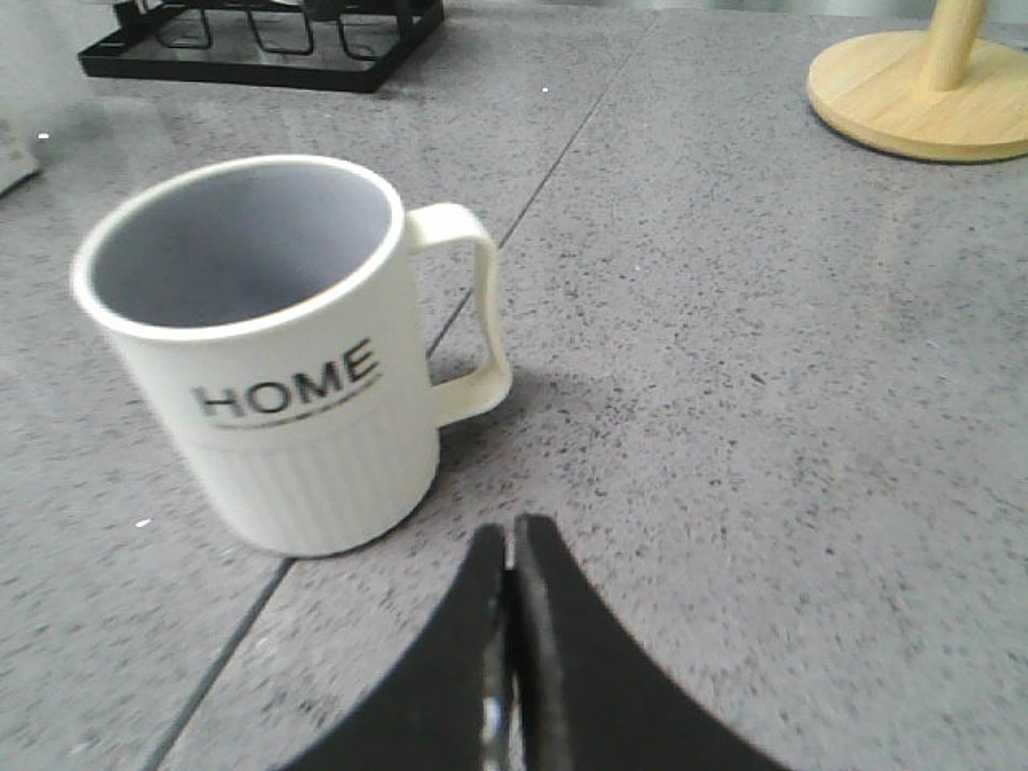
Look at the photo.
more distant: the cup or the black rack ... The black rack.
